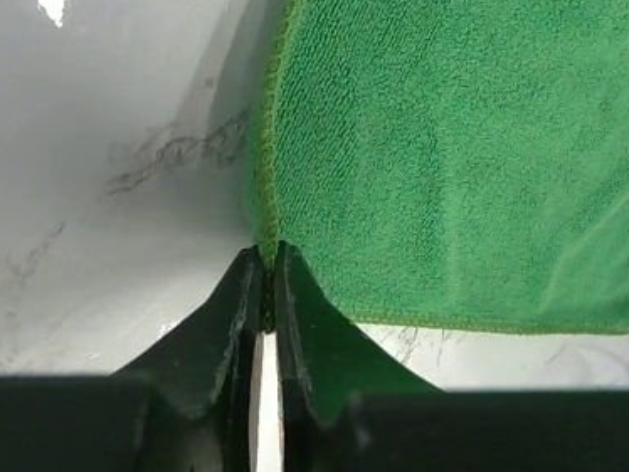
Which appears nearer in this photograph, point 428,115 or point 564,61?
point 428,115

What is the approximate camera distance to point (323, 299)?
111 mm

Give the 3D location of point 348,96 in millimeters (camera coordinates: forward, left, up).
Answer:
(149, -8, 32)

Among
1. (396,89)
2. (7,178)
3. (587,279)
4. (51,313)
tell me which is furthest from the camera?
(587,279)

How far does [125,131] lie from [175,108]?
0.01 m

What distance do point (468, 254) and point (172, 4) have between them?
13.0 cm

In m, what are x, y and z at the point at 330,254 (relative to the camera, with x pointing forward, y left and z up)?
(0.172, -0.004, -0.004)

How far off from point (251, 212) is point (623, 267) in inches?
7.92

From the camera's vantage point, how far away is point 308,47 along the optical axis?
0.14 meters

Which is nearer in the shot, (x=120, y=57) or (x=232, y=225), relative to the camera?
(x=120, y=57)

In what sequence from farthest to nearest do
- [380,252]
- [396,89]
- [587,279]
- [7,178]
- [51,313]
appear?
1. [587,279]
2. [380,252]
3. [396,89]
4. [51,313]
5. [7,178]

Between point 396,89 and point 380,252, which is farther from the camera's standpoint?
point 380,252

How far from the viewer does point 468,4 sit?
157 millimetres

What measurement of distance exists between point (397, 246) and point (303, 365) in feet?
0.34

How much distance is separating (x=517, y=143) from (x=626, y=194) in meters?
0.08

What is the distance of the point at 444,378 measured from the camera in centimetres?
25.5

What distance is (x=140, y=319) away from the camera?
0.15 meters

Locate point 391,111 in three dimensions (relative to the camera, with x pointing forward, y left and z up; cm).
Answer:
(15.9, -1.8, 3.0)

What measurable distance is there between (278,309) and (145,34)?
56mm

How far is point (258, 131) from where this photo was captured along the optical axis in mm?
142

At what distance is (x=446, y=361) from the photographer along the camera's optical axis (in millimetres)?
249

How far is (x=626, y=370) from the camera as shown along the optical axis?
37.4cm

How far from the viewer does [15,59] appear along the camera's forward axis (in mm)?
105
